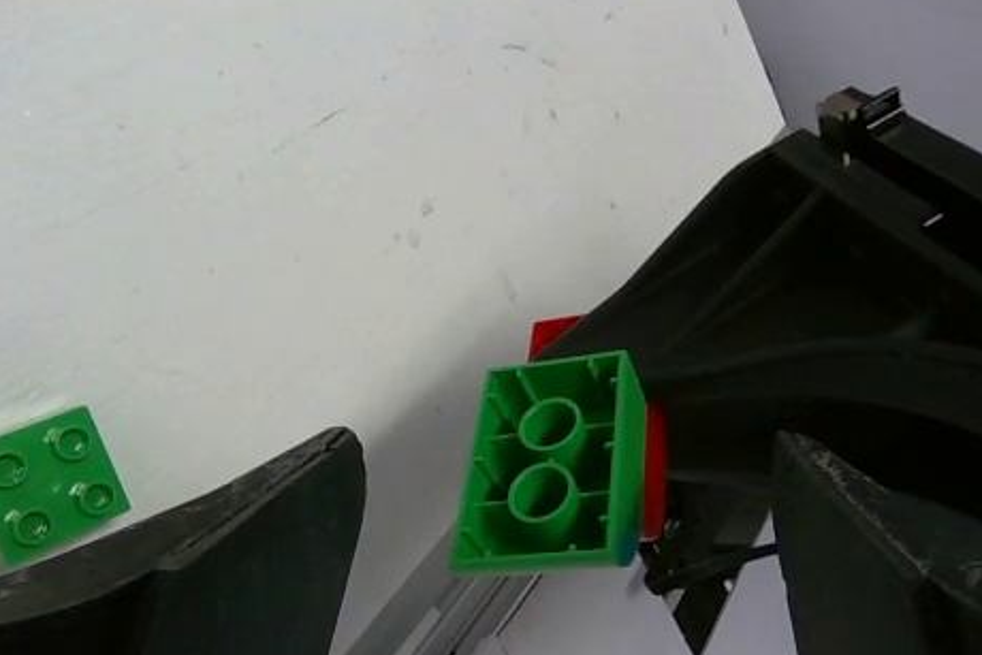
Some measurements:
<question>If you tore the picture into two strips with a vertical tear separating the small green brick at 39,485 from the green lego at 556,470, which strip would the green lego at 556,470 be on, the left or right strip?
A) left
B) right</question>
<answer>B</answer>
<question>Hand placement for shoving the small green brick at 39,485 toward the gripper: left or right side of it, from the camera's view?
A) right
B) left</question>
<answer>B</answer>
